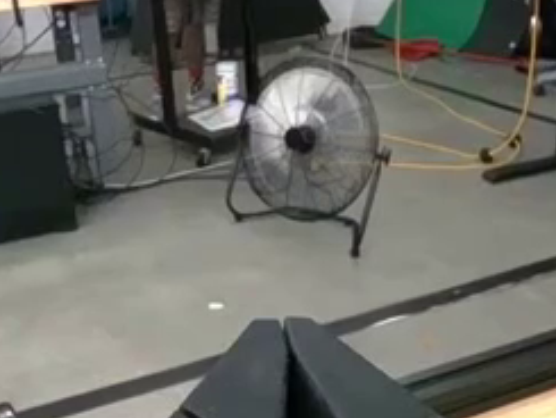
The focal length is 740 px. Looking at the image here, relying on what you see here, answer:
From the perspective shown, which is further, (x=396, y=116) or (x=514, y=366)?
(x=396, y=116)

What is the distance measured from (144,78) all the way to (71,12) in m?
0.931

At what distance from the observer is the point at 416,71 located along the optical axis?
4.398 m

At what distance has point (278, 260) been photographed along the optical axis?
2.322 meters

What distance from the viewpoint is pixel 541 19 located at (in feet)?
10.216

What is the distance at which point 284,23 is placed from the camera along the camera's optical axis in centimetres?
488.8

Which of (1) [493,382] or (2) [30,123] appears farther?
(2) [30,123]

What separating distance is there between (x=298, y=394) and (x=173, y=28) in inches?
139.26

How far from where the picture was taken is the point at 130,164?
3197mm

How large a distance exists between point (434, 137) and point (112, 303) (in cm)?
178.5

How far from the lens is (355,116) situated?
7.399 feet

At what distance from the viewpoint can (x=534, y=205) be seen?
2.607 meters

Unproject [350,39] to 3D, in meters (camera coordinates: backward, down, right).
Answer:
(-5.078, -1.145, 0.477)

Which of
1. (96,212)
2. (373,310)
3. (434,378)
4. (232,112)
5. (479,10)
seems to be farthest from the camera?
(479,10)

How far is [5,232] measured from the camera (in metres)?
2.491

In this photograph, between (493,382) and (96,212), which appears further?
(96,212)

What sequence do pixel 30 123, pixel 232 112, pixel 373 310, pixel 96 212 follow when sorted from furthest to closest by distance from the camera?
pixel 232 112 → pixel 96 212 → pixel 30 123 → pixel 373 310

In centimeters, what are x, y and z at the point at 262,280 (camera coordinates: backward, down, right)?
(-219.9, 21.4, -5.3)

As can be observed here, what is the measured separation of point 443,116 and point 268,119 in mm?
1452

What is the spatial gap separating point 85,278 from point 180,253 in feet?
1.050

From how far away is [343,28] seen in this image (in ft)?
16.538

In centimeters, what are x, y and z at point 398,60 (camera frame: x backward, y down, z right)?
(-463.6, -91.4, 72.6)
